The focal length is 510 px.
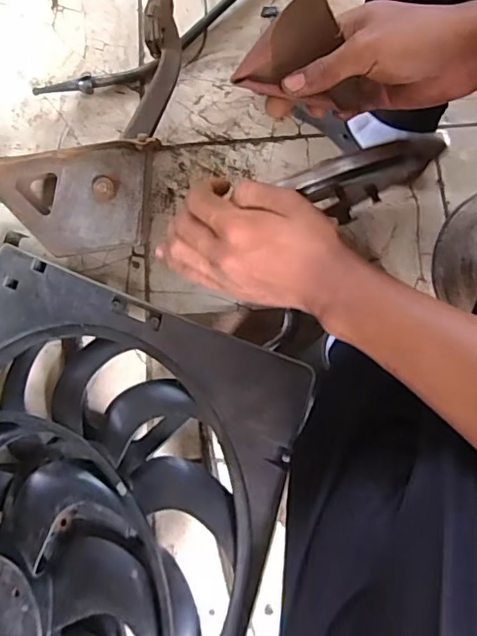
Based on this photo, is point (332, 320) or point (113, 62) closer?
point (332, 320)

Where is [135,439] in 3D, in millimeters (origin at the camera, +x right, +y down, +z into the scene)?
(-126, 126, 671)

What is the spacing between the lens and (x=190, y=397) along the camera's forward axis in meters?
0.63

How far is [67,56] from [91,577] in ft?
2.08

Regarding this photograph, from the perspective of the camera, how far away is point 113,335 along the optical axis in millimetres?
639

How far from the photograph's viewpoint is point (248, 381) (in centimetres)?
60.3

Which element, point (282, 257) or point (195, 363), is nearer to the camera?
point (282, 257)

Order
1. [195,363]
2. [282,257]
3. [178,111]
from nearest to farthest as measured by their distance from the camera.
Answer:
[282,257], [195,363], [178,111]

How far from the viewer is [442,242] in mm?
684

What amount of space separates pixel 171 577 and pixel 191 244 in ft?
1.20

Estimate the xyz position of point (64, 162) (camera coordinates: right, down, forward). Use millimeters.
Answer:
(-223, -197, 606)

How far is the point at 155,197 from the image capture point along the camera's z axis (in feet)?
2.26

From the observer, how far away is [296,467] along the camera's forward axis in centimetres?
54.0

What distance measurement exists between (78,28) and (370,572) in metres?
0.72

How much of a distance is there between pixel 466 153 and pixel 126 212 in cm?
44.9

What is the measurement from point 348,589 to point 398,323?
0.15 metres

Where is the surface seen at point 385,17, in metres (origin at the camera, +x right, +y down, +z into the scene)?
(0.101, -0.201, 0.307)

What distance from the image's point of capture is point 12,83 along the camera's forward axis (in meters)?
0.67

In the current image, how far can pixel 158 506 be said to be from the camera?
62.6cm

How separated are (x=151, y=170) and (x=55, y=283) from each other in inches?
7.99

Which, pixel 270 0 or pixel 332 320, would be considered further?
pixel 270 0

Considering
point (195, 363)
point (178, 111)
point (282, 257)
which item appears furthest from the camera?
point (178, 111)

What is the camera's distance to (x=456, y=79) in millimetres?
326
